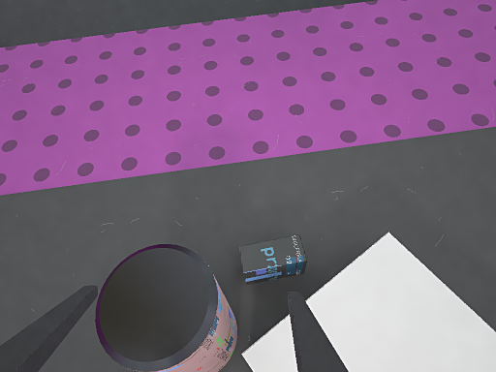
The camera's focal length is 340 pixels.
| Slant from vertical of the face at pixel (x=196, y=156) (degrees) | 90° |
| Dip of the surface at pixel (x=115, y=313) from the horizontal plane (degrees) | 0° |
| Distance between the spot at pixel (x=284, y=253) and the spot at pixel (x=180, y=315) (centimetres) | 12.1 centimeters |
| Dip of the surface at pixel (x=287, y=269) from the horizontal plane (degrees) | 90° |
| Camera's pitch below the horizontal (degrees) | 58° |
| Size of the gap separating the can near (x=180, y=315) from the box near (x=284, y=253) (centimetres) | 2.3 centimeters |
